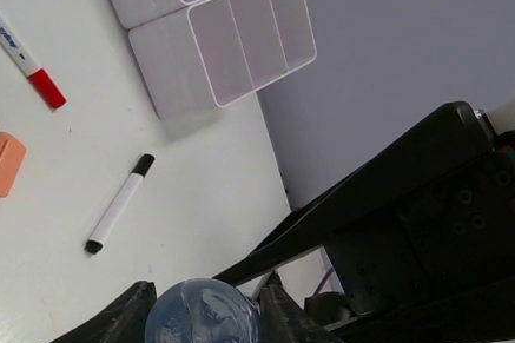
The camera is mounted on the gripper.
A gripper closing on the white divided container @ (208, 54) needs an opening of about 9.2 centimeters.
